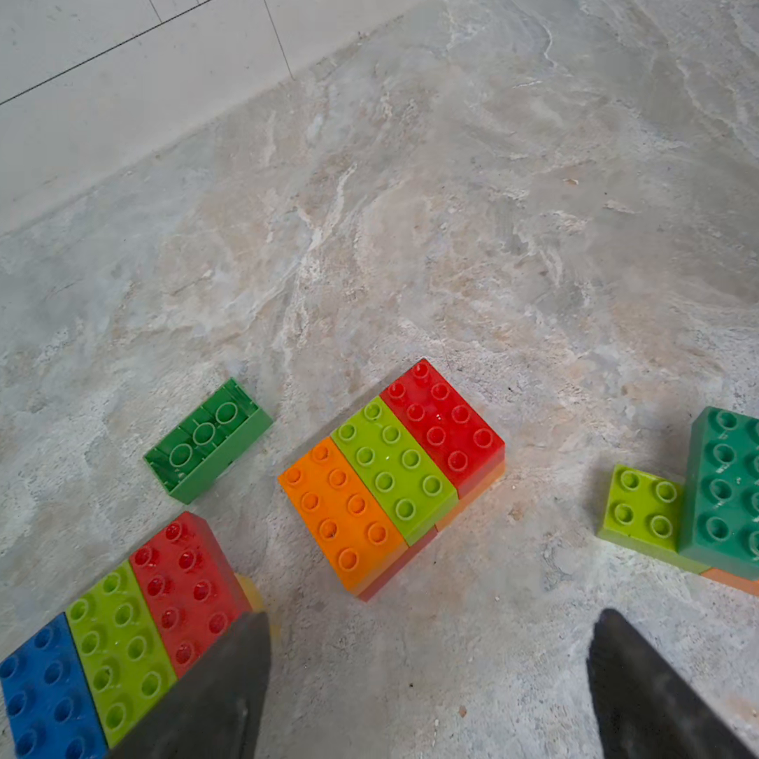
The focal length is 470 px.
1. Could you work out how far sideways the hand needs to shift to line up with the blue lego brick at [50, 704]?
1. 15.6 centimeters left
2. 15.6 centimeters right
1
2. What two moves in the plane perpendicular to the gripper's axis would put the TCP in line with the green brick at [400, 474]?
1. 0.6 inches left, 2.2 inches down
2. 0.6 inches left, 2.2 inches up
1
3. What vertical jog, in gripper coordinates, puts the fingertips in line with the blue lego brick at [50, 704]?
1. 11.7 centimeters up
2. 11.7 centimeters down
2
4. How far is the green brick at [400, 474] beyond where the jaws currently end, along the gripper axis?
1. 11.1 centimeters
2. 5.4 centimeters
1
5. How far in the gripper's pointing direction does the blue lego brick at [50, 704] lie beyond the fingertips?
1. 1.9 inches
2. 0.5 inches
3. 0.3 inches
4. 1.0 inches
1
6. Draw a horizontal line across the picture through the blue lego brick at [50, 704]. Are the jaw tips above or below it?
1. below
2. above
2
